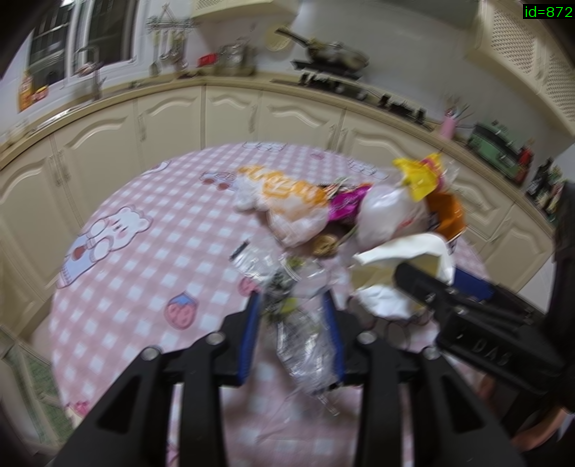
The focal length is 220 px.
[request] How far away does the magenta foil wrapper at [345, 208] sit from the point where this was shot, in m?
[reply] 0.226 metres
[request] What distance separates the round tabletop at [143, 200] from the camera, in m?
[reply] 0.234 metres
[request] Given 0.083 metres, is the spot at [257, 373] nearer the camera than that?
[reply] No
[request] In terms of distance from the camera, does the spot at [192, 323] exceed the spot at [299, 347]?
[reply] Yes
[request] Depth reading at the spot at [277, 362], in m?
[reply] 0.136 metres
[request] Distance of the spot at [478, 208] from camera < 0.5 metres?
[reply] No
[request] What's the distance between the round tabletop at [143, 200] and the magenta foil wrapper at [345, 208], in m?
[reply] 0.244 metres
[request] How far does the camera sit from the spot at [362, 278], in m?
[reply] 0.161 metres
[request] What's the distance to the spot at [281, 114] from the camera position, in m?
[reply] 0.881 metres
